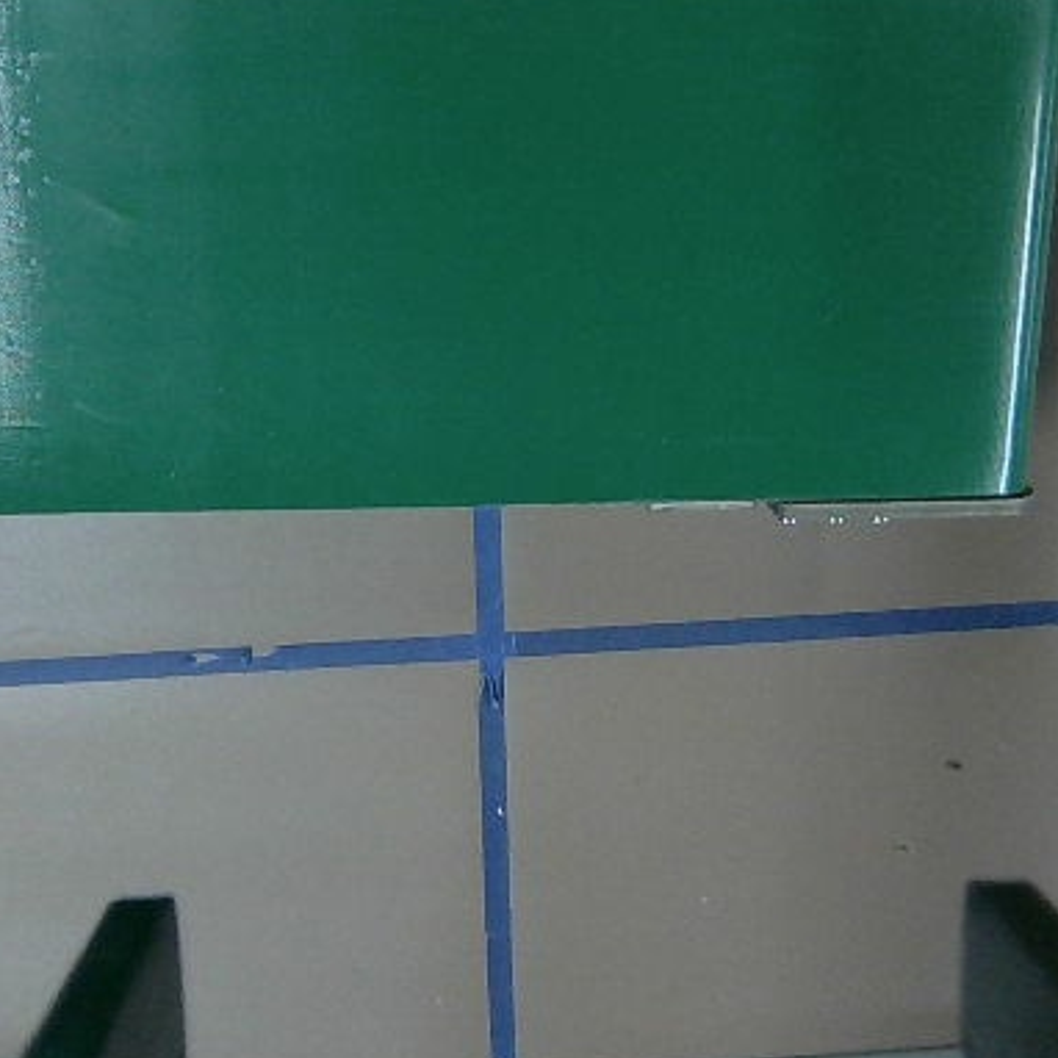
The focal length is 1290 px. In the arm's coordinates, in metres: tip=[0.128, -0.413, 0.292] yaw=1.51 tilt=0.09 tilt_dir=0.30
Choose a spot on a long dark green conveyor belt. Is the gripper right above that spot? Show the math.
Long dark green conveyor belt: pixel (325, 245)
Where the gripper would land: (483, 497)
Offset right in the image ≈ -0.044 m
Offset up in the image ≈ 0.074 m
Image right, in the arm's axes = (cos(yaw), sin(yaw)) = (cos(1.51), sin(1.51)) = (0.061, 0.998)
Image up, in the arm's axes = (-sin(yaw), cos(yaw)) = (-0.998, 0.061)
Move = offset right * image right + offset up * image up = -0.044 * (0.061, 0.998) + 0.074 * (-0.998, 0.061) = (-0.077, -0.039) m
Target = tip + move = (0.128, -0.413) + (-0.077, -0.039) = (0.051, -0.452) m
Distance to move = sqrt((-0.077)^2 + (-0.039)^2) = 0.086 m
Lined up (within 0.02 m)? 0.086 >= 0.02, so no
